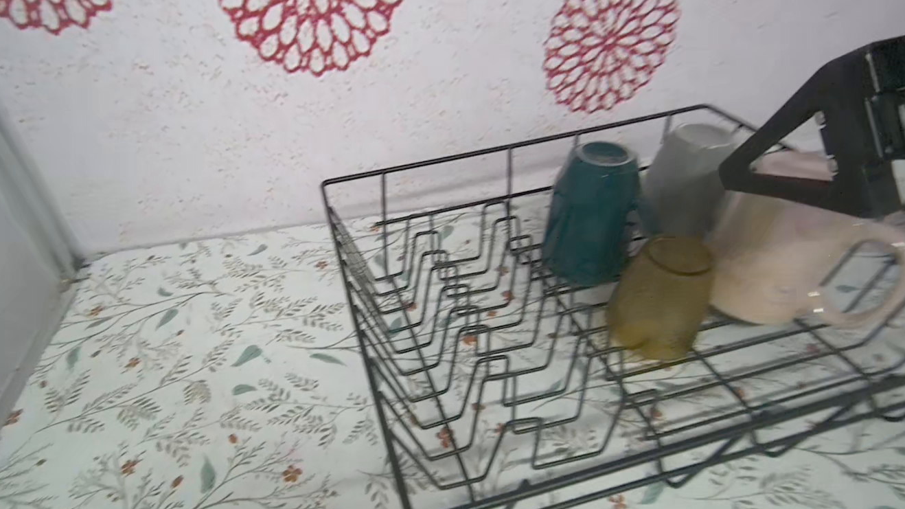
Input: Measure longest side of the amber tumbler. I need it in centimeters. Roughly is fine.
Output: About 10 cm.
Input: Estimate the camera's range to the dish rack. I need it in centimeters. Roughly is fine.
Output: About 37 cm.
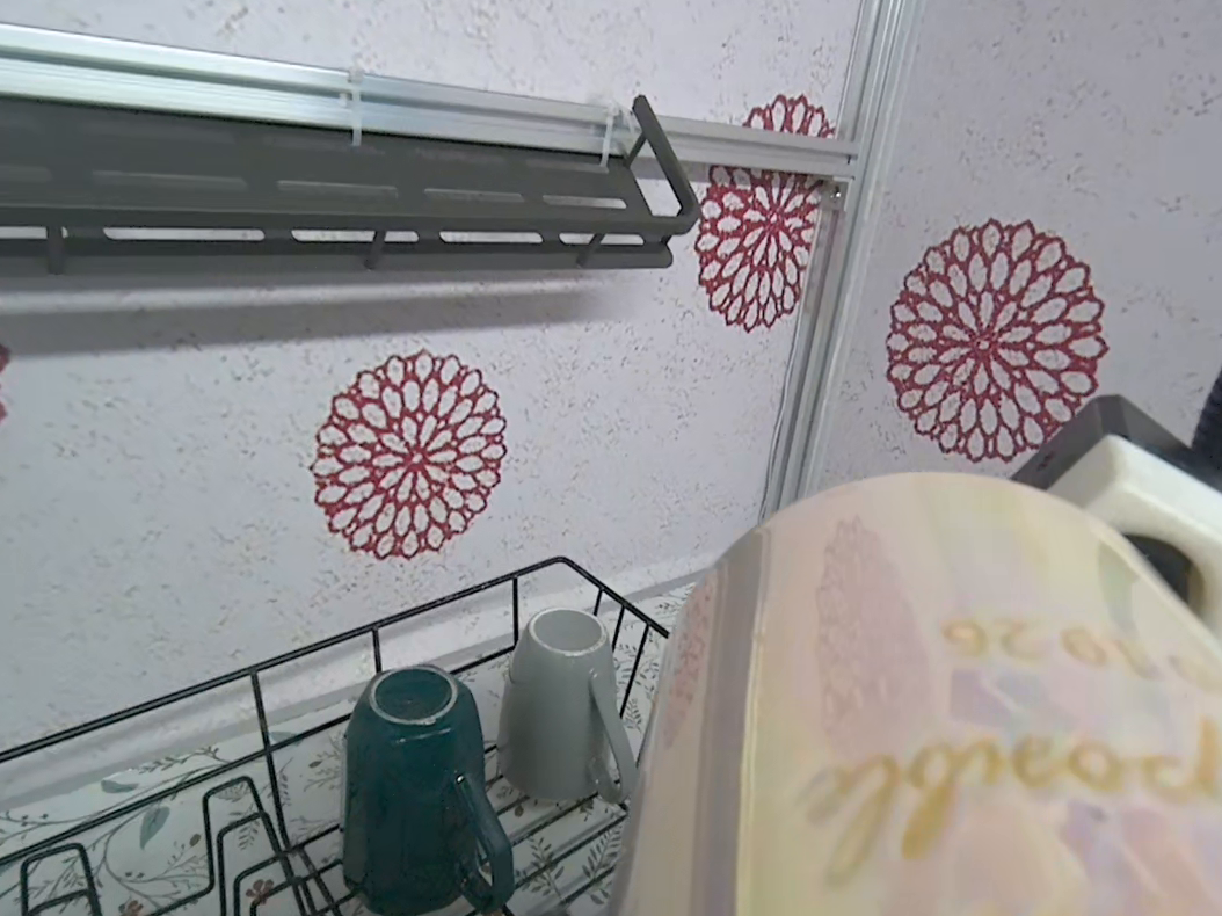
Input: Measure longest side of the mug located at (426, 829). I need it in centimeters. Roughly is fine.
Output: About 13 cm.
Input: Estimate the camera's range to the mug located at (426, 829). I need it in centimeters. Roughly is fine.
Output: About 41 cm.
